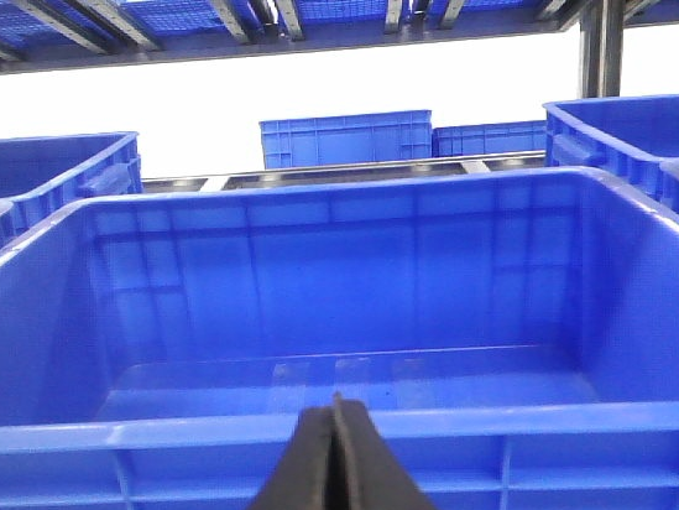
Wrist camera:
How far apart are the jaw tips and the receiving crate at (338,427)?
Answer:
1.8 centimetres
